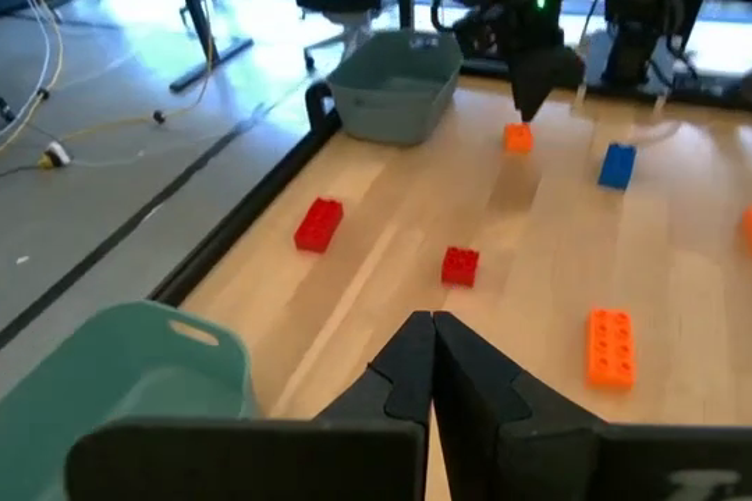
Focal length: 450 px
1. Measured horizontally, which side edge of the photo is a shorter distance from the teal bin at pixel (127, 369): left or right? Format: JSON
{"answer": "left"}
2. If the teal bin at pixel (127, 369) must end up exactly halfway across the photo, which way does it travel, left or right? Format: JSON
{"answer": "right"}
